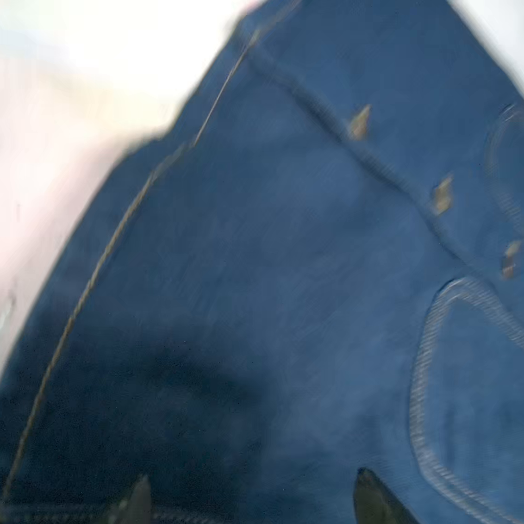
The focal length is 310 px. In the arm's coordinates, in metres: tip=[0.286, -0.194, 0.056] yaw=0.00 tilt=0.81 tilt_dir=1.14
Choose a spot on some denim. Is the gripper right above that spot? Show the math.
Denim: pixel (281, 328)
Going straight down, the gripper lands at: (215, 443)
Error right in the picture ≈ 0.029 m
Error up in the picture ≈ 0.046 m
Picture right, in the arm's axes = (cos(yaw), sin(yaw)) = (cos(0.00), sin(0.00)) = (1.000, 0.000)
Picture up, in the arm's axes = (-sin(yaw), cos(yaw)) = (0.000, 1.000)
Move = error right × picture right + error up × picture up = 0.029 × (1.000, 0.000) + 0.046 × (0.000, 1.000) = (0.029, 0.046) m
Goal = tip + move = (0.286, -0.194) + (0.029, 0.046) = (0.315, -0.148) m
Distance to move = √(0.029² + 0.046²) = 0.054 m
Lined up (within 0.02 m)? 0.054 ≥ 0.02, so no
